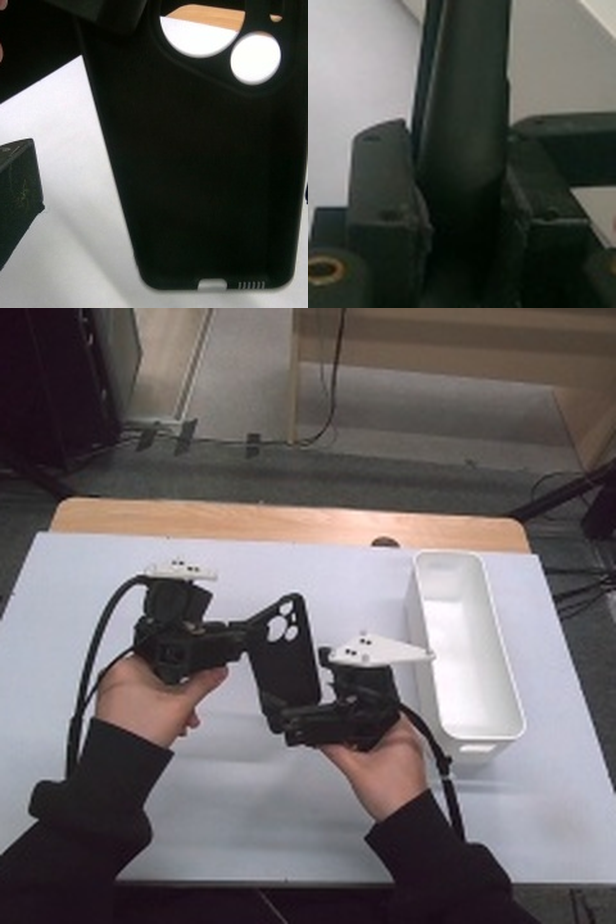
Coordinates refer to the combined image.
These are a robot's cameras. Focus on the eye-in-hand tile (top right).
<question>the thin case at column 467, row 67 further than 0.046 m from cam</question>
<answer>yes</answer>
<question>Distance of the point at column 516, row 79 from the lens? A rough figure will do.</question>
<answer>roughly 0.35 m</answer>
<question>The point at column 390, row 10 or the point at column 416, row 257: which one is farther away from the camera?</question>
<answer>the point at column 390, row 10</answer>
